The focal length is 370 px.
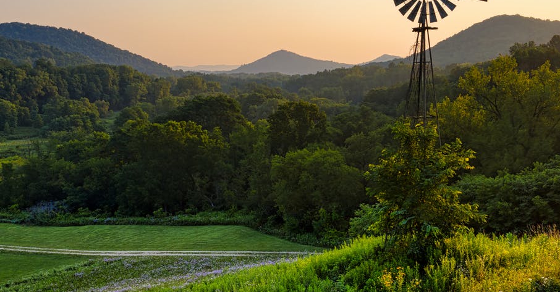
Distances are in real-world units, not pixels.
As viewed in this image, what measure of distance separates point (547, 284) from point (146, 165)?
53153 millimetres

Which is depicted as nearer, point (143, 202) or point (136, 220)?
point (136, 220)

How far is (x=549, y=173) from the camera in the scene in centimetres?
1978

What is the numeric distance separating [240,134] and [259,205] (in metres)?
15.5

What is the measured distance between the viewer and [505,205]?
19.2m

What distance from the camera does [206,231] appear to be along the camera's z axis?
35173mm

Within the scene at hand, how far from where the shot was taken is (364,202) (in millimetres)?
32807

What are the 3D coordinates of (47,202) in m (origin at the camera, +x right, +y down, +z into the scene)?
(-35.60, 8.71, 59.83)

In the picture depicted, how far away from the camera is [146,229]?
3846 cm

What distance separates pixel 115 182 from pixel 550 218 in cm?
5418

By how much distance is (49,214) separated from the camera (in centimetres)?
5109

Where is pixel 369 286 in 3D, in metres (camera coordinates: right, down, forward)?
(2.18, 3.43, 9.04)

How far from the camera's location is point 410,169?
986 centimetres

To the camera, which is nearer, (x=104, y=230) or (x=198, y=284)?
(x=198, y=284)

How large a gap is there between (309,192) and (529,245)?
24128 millimetres

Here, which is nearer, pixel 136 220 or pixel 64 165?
pixel 136 220

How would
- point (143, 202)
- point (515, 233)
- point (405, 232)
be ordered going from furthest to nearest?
point (143, 202)
point (515, 233)
point (405, 232)

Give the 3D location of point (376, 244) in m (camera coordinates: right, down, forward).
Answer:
(3.07, 3.12, 11.76)

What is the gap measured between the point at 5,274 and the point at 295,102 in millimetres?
32927

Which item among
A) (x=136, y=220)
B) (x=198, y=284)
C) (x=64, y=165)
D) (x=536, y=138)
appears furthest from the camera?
(x=64, y=165)

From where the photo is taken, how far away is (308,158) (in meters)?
34.8

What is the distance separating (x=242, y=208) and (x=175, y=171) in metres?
12.3

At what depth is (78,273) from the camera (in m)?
23.9
